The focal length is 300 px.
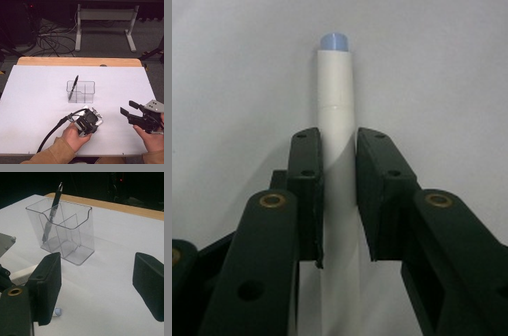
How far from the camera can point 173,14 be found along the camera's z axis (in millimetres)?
115

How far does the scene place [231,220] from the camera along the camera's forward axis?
0.10 m

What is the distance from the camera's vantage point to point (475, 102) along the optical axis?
0.12 meters

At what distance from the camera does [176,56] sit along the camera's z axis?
11.3 cm

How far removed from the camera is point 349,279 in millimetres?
91

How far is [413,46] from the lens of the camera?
12.3 centimetres

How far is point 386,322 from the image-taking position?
0.11 meters

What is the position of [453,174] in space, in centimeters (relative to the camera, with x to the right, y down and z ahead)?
(4.2, 0.2, 11.7)

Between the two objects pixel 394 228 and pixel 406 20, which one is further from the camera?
pixel 406 20

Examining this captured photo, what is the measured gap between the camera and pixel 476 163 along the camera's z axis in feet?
0.39

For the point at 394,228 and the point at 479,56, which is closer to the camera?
the point at 394,228

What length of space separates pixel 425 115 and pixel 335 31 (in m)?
0.05

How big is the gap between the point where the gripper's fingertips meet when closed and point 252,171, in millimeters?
29

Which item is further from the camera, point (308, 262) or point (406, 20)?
point (406, 20)

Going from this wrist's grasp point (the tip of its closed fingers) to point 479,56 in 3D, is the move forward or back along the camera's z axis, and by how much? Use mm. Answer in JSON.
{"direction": "forward", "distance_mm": 18}

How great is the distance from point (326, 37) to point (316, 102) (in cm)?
2.4

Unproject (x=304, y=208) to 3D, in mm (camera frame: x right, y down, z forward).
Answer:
(-8, 9, 71)

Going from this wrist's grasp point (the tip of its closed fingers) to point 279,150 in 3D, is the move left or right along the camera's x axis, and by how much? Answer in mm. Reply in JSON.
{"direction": "left", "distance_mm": 19}

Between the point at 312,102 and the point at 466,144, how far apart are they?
0.06 meters

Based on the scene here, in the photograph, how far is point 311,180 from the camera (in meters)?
0.07

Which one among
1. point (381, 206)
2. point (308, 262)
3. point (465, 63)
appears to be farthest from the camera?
point (465, 63)

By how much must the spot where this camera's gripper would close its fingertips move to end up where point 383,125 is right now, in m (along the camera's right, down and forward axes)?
(0.020, -0.012, 0.009)

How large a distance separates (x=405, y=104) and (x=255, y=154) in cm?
6.0

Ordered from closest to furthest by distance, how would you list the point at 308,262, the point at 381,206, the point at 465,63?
1. the point at 381,206
2. the point at 308,262
3. the point at 465,63

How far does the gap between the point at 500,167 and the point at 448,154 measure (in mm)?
20

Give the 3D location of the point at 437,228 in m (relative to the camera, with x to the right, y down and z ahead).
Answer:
(0.018, 0.011, 0.058)
